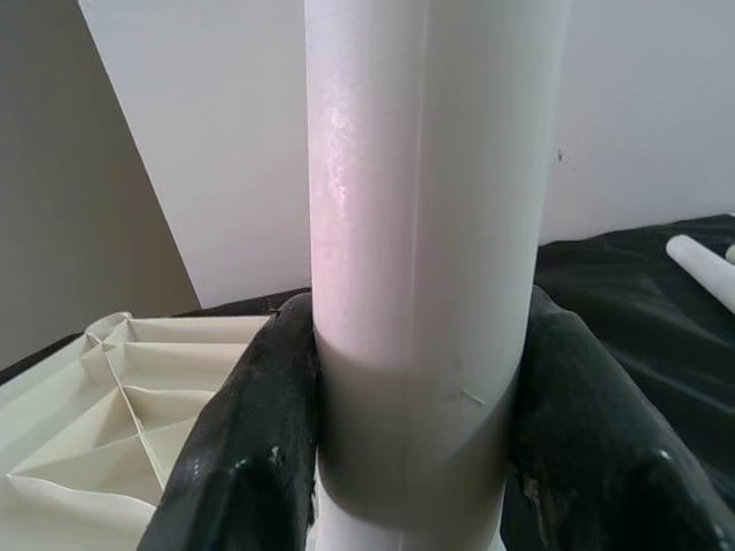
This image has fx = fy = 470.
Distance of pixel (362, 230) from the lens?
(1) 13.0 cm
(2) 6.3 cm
2
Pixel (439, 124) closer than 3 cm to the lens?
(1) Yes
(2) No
2
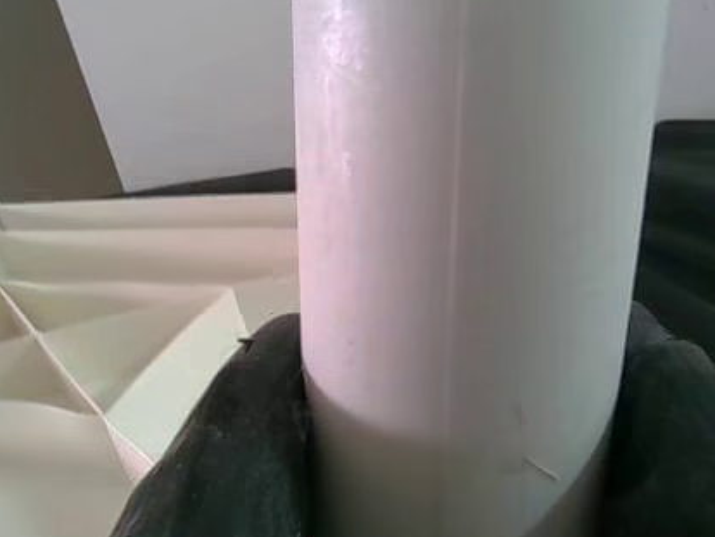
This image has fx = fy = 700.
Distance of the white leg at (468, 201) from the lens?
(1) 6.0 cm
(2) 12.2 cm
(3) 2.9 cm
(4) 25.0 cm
1
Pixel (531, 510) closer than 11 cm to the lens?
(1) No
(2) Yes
2
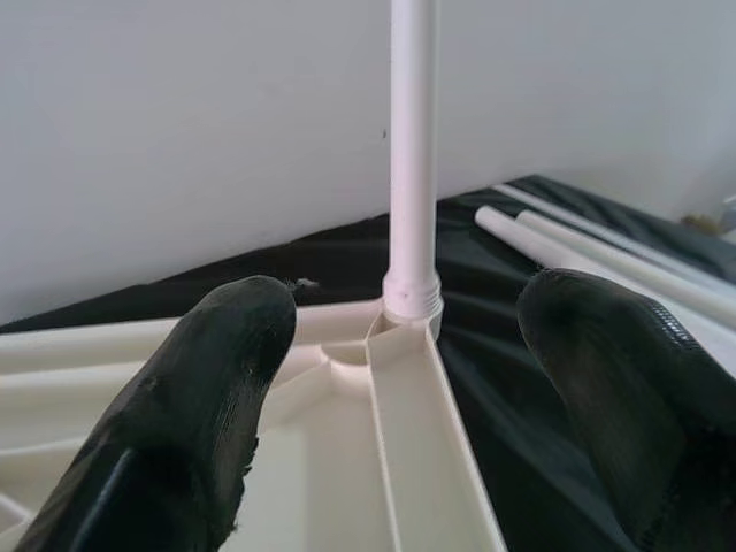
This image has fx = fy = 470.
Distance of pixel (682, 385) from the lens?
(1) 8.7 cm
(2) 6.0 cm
2
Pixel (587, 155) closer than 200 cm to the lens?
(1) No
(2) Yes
2
